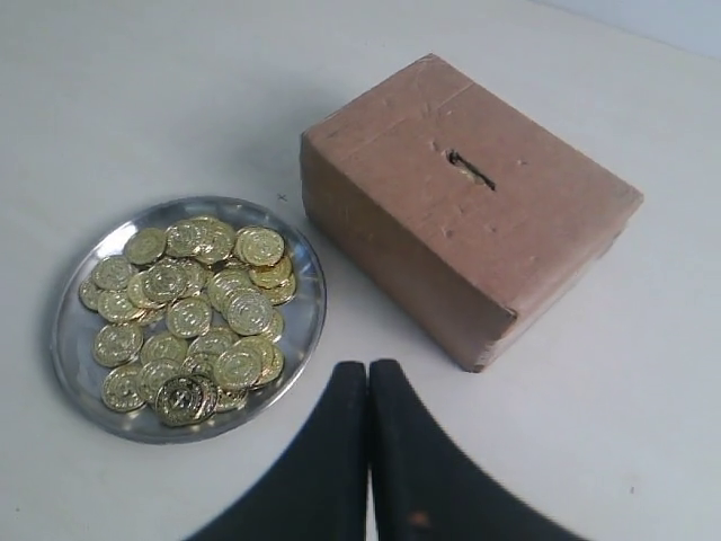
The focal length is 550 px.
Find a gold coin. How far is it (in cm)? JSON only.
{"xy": [143, 248], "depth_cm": 44.5}
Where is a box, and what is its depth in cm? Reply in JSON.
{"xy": [474, 216], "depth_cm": 34.9}
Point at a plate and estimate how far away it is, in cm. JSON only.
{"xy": [76, 326], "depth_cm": 41.5}
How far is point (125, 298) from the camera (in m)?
0.425
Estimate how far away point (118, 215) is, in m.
0.473
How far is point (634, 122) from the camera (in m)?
0.540
